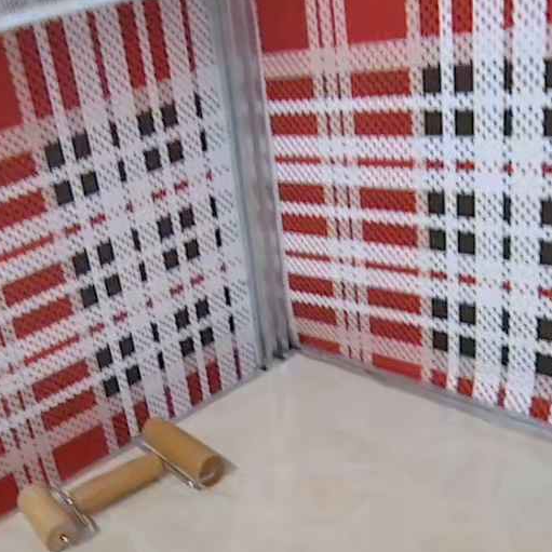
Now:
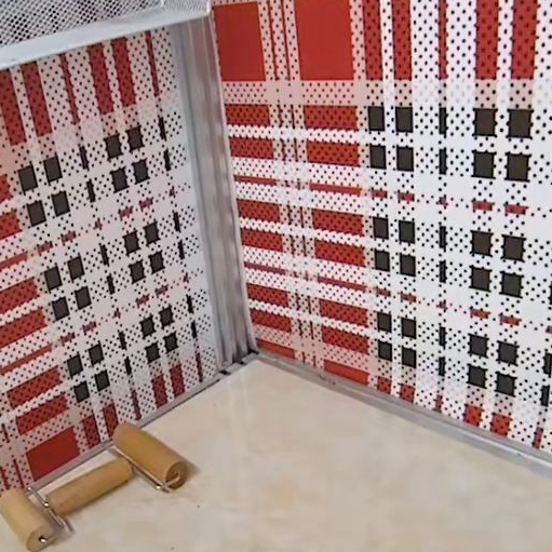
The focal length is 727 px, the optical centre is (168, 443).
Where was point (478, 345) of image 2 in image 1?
[546, 329]
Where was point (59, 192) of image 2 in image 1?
[88, 172]
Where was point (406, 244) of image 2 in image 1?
[465, 219]
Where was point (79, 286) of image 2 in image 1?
[109, 273]
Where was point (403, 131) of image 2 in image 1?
[462, 91]
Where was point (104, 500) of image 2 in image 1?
[132, 497]
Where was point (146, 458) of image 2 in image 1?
[178, 453]
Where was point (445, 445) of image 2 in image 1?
[511, 441]
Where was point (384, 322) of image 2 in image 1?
[439, 308]
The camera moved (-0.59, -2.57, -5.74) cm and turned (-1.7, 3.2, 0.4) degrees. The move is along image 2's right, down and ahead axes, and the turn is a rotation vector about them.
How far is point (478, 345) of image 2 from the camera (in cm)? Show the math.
Match in image 1: (546, 329)
Lens distortion: small, but non-square pixels can throw off triangulation
Depth by eye ≈ 72.3 cm
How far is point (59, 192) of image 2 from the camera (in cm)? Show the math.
Match in image 1: (88, 172)
Lens distortion: small, but non-square pixels can throw off triangulation
Depth by eye ≈ 76.1 cm
